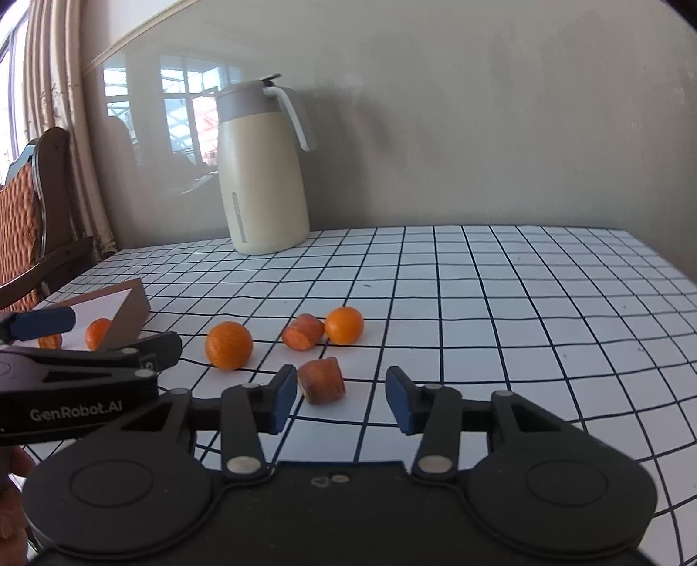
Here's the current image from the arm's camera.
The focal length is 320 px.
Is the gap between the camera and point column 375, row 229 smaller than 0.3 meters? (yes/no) no
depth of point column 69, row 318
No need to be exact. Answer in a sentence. Along the camera's viewing axis, point column 69, row 318 is 0.15 meters out.
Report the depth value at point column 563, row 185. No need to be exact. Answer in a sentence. Seen from the camera, point column 563, row 185 lies at a depth of 0.45 meters.
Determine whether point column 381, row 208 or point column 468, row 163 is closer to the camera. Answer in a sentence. Of the two, point column 381, row 208 and point column 468, row 163, the one nearest the camera is point column 468, row 163.
